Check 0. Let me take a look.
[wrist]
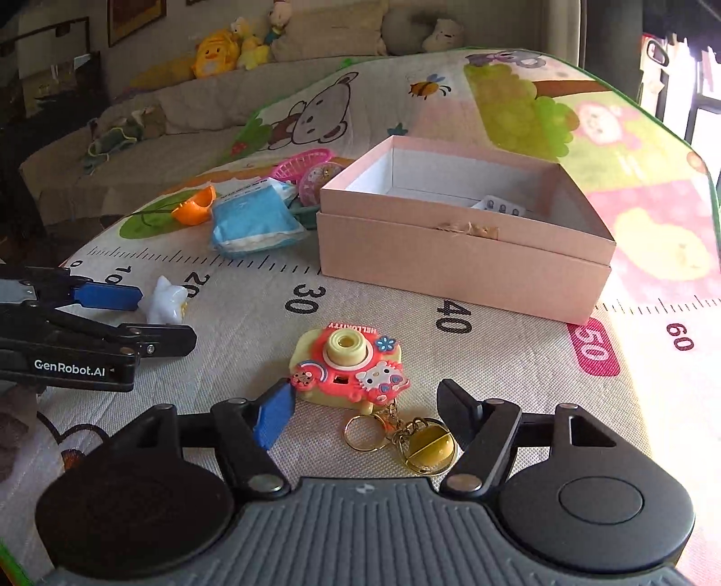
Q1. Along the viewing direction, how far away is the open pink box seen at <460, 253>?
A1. Around 0.201 metres.

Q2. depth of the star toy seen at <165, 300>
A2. Around 0.196 metres.

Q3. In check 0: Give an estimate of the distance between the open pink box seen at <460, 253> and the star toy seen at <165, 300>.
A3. Around 0.195 metres.

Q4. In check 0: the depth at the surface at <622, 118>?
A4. Around 0.333 metres.

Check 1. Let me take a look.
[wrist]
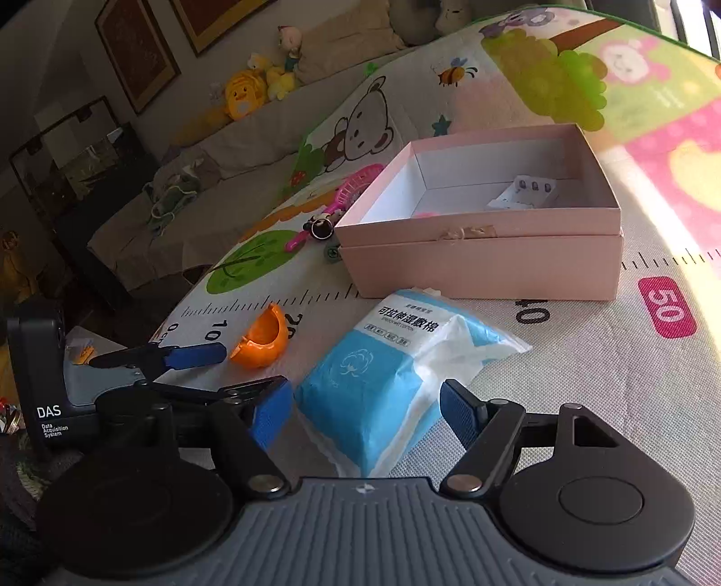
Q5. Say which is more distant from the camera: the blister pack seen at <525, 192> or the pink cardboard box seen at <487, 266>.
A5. The blister pack.

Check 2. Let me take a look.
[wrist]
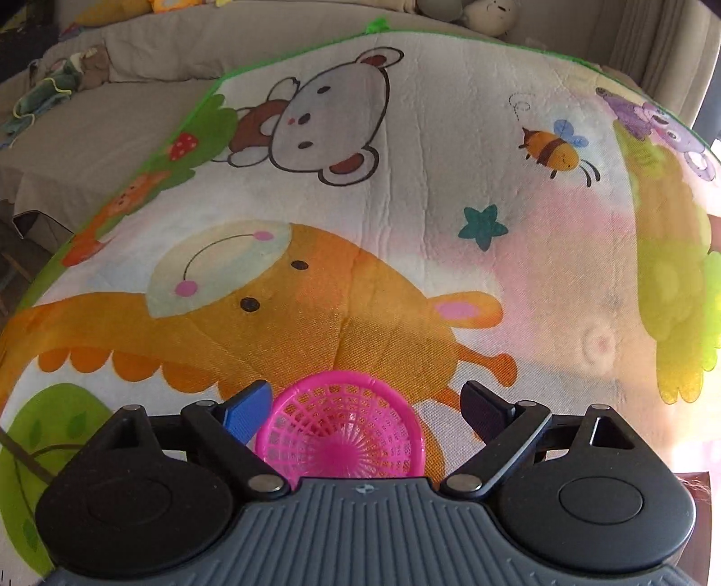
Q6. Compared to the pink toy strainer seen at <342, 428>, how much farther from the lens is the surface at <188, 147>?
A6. Around 0.280 metres.

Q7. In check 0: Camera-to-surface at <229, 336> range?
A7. Around 0.202 metres.

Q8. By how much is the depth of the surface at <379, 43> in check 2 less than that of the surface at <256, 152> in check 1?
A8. 1.117 metres.

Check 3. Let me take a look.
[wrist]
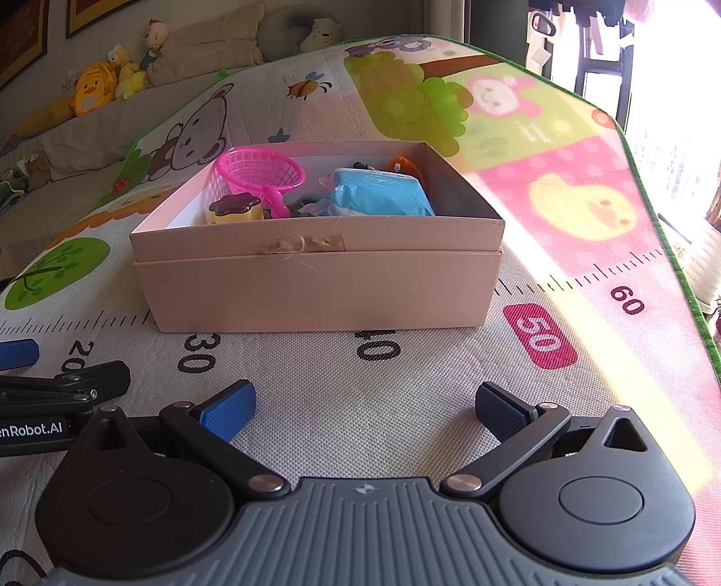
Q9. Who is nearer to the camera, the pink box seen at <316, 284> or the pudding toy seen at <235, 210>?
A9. The pink box.

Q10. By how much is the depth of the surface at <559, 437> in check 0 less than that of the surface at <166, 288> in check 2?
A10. 0.155 metres.

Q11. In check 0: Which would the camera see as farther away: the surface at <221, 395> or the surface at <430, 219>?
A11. The surface at <430, 219>.

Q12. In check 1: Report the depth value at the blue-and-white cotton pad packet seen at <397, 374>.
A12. Around 0.133 metres.

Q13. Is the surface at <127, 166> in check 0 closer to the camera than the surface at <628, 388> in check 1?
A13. No.

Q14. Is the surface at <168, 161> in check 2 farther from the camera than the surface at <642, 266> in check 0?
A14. Yes.

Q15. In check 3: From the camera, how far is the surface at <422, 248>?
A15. Around 0.156 metres.

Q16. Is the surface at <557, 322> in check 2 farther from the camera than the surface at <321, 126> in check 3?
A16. No.

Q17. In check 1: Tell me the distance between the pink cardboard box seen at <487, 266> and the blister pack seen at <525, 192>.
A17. Around 0.159 metres.

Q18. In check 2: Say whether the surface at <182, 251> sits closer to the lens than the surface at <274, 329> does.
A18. No.

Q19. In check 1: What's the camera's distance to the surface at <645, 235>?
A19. Around 0.204 metres.

